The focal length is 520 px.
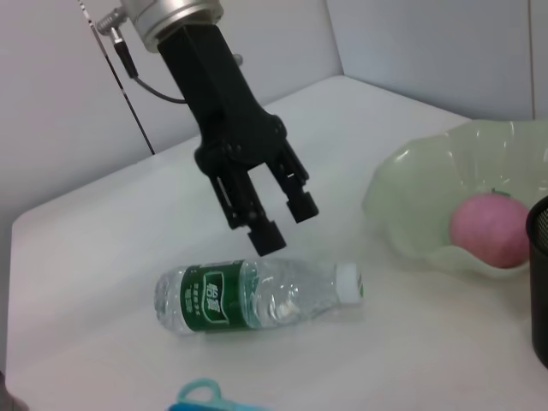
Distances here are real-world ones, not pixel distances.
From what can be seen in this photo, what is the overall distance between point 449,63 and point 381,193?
27.9 centimetres

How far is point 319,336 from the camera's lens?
427 millimetres

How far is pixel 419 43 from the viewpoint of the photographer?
2.304 feet

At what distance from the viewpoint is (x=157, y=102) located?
83.8 centimetres

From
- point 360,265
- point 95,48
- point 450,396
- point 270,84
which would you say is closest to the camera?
point 450,396

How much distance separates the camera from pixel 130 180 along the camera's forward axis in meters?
0.797

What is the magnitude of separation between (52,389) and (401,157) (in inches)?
15.45

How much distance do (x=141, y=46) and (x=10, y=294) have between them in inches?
15.72

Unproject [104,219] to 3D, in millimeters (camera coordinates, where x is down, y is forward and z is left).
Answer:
(17, 712, 239)

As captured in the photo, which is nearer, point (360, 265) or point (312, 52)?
point (360, 265)

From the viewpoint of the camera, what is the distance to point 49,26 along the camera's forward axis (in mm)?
724

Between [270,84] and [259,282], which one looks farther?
[270,84]

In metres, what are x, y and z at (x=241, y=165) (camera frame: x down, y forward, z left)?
(-0.030, 0.369, 0.027)

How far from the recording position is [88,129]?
0.811 meters

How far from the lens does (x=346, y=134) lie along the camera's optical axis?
0.724m

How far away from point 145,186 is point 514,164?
49.5 centimetres

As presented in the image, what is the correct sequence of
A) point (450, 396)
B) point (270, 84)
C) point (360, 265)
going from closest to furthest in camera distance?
point (450, 396)
point (360, 265)
point (270, 84)

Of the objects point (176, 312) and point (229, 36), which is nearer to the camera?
point (176, 312)

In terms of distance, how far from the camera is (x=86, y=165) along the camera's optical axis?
836mm

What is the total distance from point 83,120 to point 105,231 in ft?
0.707

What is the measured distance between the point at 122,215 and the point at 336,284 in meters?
0.386

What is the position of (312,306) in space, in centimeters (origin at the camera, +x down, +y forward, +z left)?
(8.4, 43.8, -2.7)

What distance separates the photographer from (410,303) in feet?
1.410
